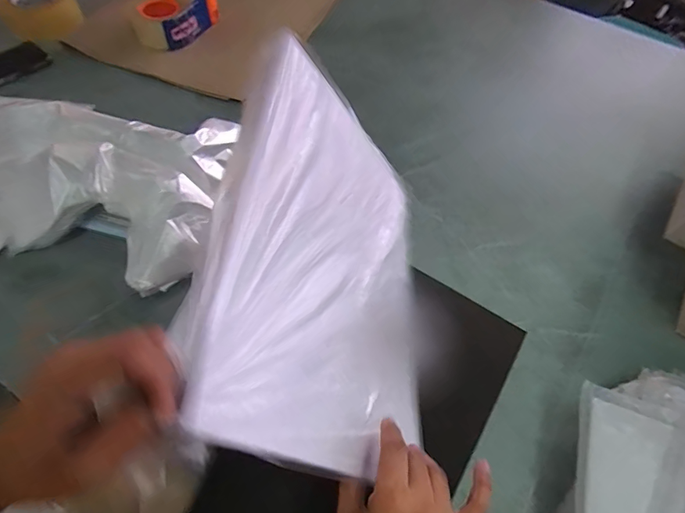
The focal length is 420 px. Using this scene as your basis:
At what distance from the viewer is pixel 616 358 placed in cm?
50.0

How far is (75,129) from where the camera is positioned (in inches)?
21.41

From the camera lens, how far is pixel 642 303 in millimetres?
545

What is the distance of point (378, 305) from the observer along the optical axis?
16.21 inches

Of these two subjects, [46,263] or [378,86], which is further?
[378,86]

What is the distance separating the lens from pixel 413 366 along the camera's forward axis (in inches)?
16.50

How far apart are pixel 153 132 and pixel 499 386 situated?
50.5 cm

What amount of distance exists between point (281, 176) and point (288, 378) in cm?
16.2

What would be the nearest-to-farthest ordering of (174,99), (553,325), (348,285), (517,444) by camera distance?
(348,285) < (517,444) < (553,325) < (174,99)

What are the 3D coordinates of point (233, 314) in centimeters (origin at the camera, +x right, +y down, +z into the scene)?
(-6.5, 3.5, 24.8)

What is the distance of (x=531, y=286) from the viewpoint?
1.819ft

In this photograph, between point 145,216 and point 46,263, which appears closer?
point 145,216

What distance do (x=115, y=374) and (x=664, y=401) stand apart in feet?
1.595

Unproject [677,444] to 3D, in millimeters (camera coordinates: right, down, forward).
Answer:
(311, 175, 386)

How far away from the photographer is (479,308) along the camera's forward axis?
0.521 meters

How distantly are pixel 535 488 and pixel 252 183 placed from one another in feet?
1.331

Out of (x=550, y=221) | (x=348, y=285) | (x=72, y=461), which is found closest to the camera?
(x=72, y=461)

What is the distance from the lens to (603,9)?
2.010 meters

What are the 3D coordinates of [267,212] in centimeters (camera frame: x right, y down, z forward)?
(-5.6, -3.3, 31.1)

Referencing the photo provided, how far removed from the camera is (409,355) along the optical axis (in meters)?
0.421

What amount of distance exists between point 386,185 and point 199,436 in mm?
398

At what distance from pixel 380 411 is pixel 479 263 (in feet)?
0.966

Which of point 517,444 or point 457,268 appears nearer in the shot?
point 517,444
